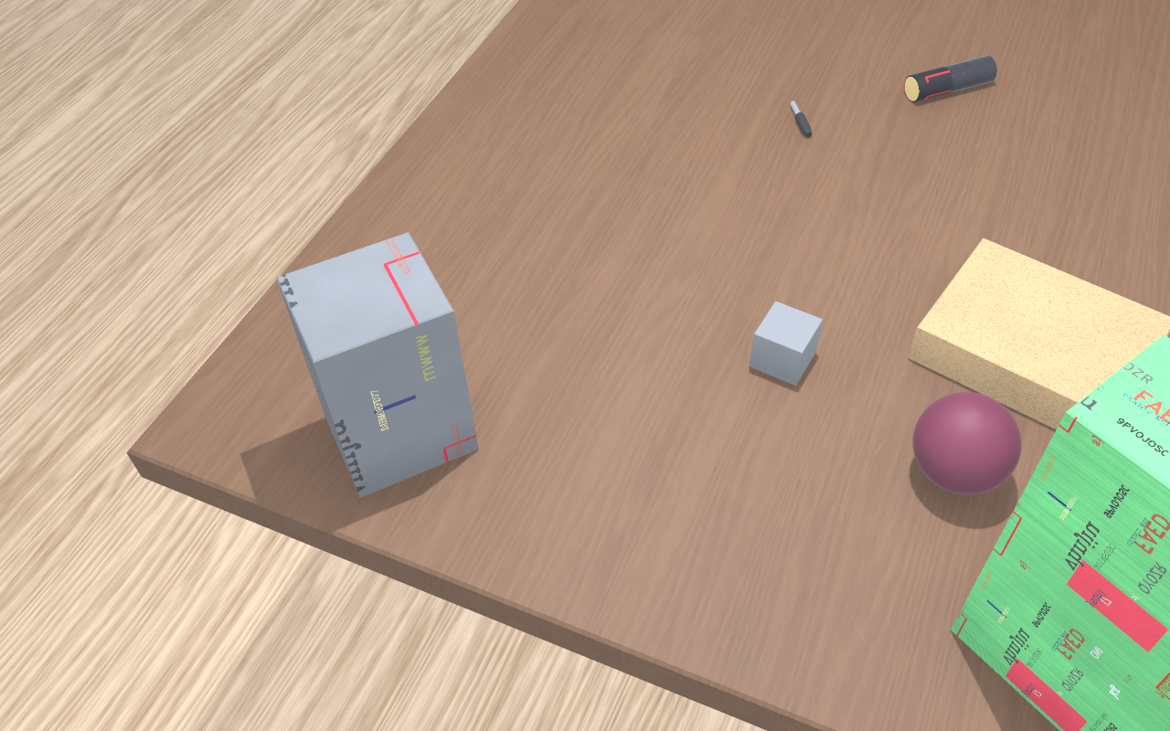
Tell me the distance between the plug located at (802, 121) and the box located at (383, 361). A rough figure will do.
approx. 42 cm
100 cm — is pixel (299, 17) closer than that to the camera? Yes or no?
no
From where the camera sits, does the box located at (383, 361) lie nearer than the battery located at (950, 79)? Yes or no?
yes
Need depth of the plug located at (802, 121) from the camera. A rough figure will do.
approx. 81 cm
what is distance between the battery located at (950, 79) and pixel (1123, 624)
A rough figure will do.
approx. 51 cm
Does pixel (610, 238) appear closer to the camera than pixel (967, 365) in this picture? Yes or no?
no
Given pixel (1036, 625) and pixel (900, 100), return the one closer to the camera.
pixel (1036, 625)
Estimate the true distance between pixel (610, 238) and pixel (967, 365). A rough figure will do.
approx. 25 cm
